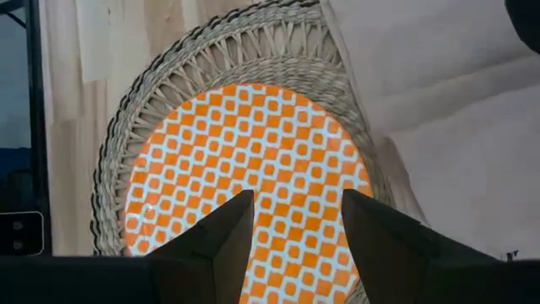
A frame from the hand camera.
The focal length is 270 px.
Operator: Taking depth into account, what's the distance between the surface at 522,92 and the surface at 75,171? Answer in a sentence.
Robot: The straight-line distance between the surface at 522,92 and the surface at 75,171 is 0.433 m.
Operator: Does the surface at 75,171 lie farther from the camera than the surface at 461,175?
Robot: Yes.
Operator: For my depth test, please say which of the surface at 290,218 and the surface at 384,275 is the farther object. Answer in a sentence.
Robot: In terms of distance to the camera, between the surface at 290,218 and the surface at 384,275 the larger belongs to the surface at 290,218.
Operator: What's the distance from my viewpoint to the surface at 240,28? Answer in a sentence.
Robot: From the viewpoint of this photo, the surface at 240,28 is 0.278 m away.
